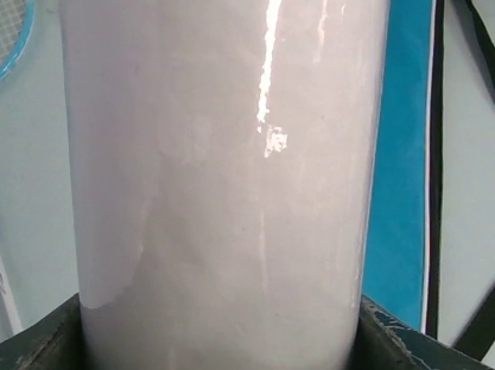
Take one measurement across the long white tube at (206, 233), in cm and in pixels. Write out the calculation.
Real size ~ 5.6 cm
Edges: (76, 233), (363, 233)
Size in pixels = 363 - 76 = 287 px
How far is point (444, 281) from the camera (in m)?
0.35
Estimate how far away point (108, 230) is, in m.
0.09
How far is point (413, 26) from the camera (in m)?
0.41
